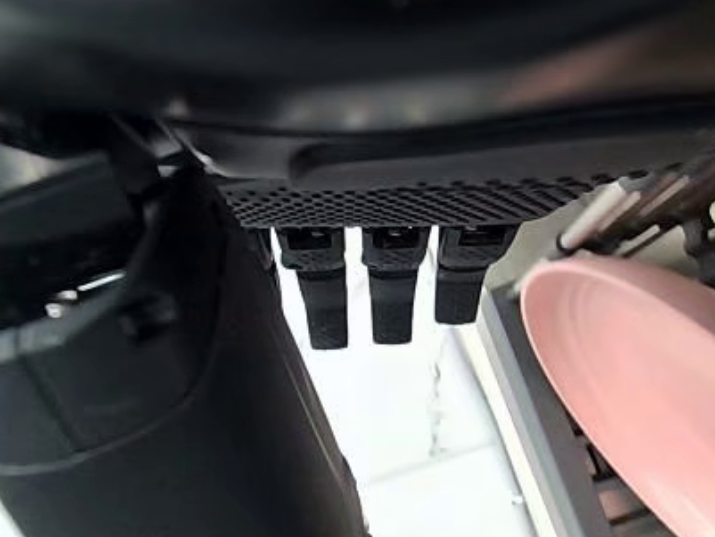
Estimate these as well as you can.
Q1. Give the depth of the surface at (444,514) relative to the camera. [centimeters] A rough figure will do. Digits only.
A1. 52

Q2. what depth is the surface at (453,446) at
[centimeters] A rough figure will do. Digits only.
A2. 52

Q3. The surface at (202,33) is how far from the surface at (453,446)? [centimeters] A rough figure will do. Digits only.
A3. 53

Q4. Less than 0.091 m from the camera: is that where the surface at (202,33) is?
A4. Yes

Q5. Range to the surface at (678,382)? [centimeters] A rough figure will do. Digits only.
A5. 25

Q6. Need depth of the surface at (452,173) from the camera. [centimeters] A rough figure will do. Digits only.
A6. 7

